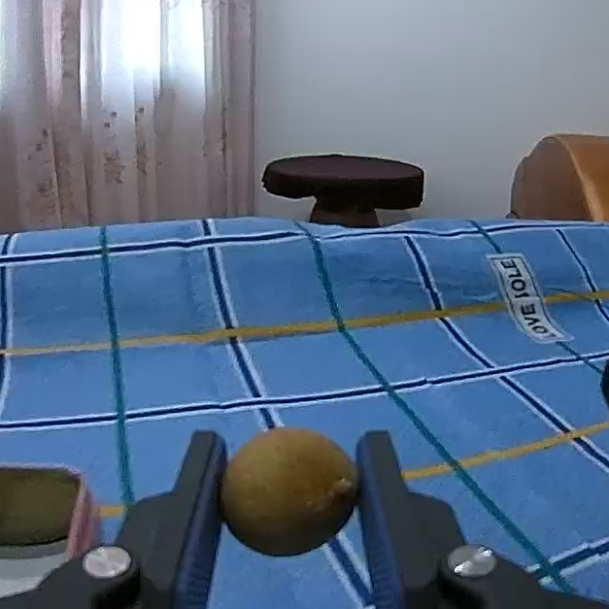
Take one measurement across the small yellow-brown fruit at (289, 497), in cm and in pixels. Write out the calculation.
Physical size ≈ 2.4 cm
Edge pixels: (289, 427), (289, 557)
Size in the image = 557 - 427 = 130 px
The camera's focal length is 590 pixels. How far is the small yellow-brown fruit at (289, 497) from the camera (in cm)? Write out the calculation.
Depth = focal length · physical size / size in the image = 590 · 2.4 / 130 = 10.9 cm
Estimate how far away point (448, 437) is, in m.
0.302
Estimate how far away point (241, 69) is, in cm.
235.6
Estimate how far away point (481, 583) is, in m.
0.073
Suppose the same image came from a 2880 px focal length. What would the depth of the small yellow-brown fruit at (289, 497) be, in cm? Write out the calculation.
Depth = focal length · physical size / size in the image = 2880 · 2.4 / 130 = 53.2 cm
